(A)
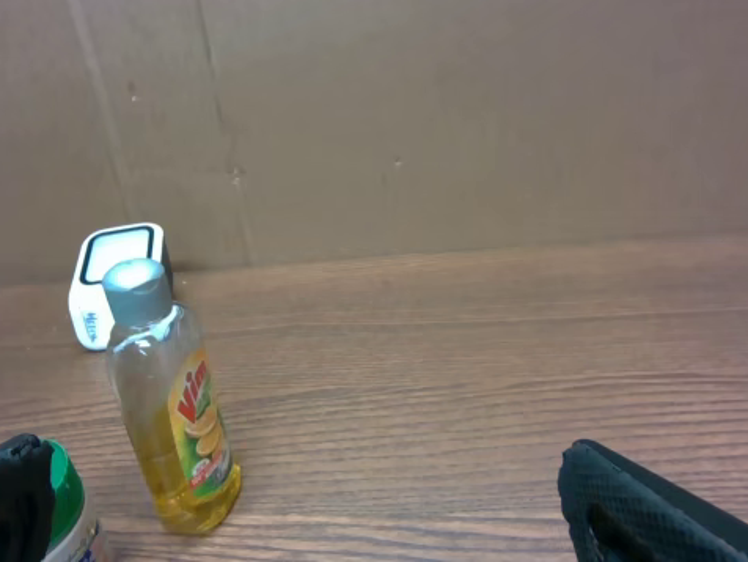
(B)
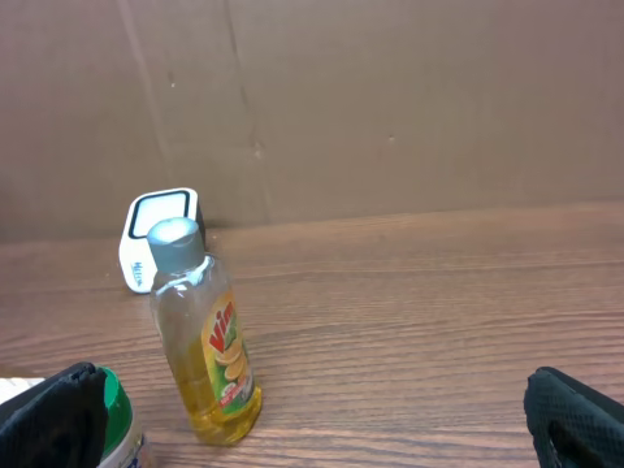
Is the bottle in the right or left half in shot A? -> left
